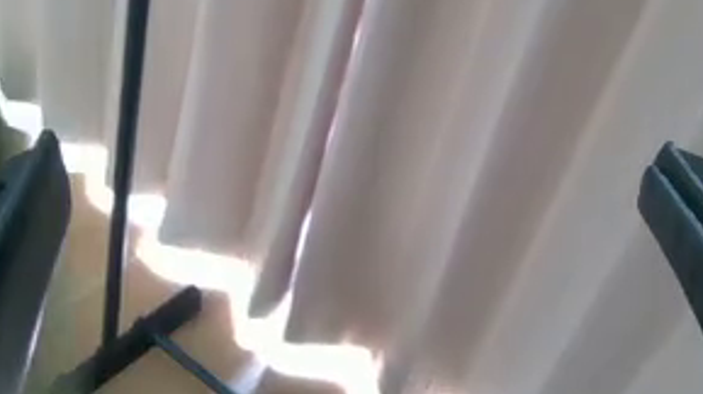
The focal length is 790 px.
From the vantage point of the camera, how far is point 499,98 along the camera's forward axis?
91.6 centimetres

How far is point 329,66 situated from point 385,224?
0.23m

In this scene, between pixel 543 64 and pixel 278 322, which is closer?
pixel 543 64

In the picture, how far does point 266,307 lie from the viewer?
130.5cm

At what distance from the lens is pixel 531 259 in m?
0.99

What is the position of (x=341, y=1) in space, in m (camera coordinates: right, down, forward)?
(-0.013, -0.233, 0.951)

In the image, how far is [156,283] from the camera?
4.307 ft

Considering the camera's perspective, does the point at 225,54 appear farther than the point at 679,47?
Yes

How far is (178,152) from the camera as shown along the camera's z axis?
49.23 inches

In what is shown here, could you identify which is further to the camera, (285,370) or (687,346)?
(285,370)

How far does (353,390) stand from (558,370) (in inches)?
12.46

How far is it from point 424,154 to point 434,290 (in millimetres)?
223

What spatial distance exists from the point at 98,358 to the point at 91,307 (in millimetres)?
99

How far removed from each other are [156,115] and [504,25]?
0.60 meters

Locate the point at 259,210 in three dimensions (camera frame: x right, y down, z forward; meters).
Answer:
(-0.142, 0.020, 1.206)

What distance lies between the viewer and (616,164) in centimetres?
87.4

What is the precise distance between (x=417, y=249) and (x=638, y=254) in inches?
11.69

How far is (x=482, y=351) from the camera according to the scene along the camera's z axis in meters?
1.12

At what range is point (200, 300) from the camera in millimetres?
1303

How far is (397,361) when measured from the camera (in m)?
1.22

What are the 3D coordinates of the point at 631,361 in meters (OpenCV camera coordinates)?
(0.343, 0.203, 1.000)
